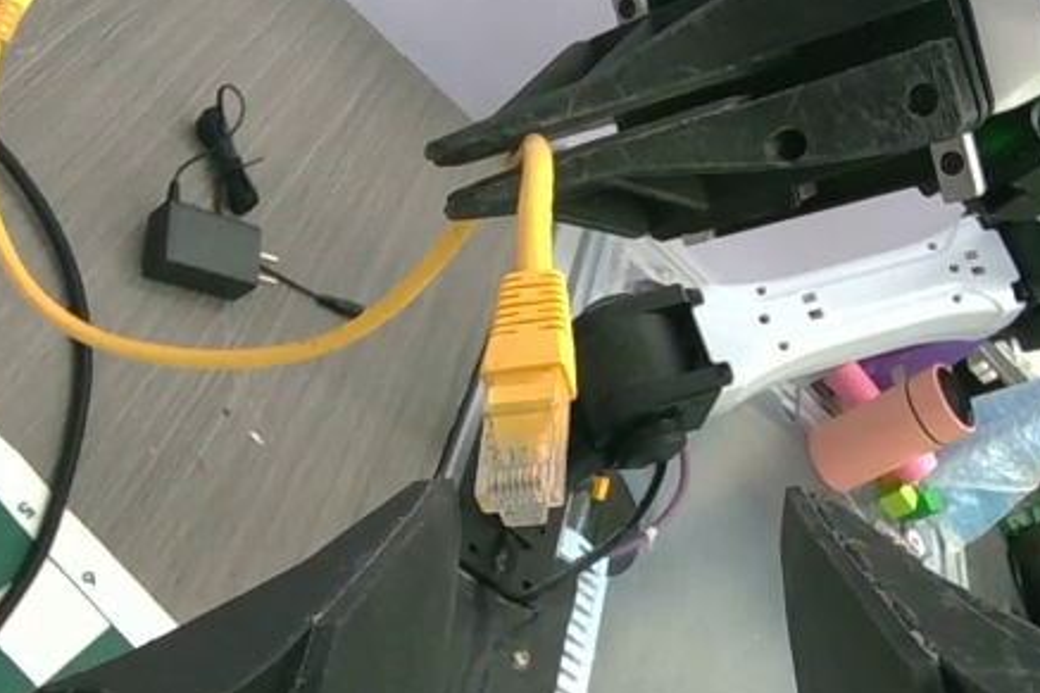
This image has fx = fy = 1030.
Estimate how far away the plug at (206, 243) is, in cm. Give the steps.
True size ~ 4.0 cm
Opposite edges: (195, 288), (215, 212)
Size in the image = sqrt((215 - 195)**2 + (288 - 212)**2) = 79 px
Distance from the camera = focal length * true size / size in the image = 1030 * 4.0 / 79 = 52.2 cm
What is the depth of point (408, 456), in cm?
57.6
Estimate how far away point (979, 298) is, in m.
0.581
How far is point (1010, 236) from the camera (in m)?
0.599
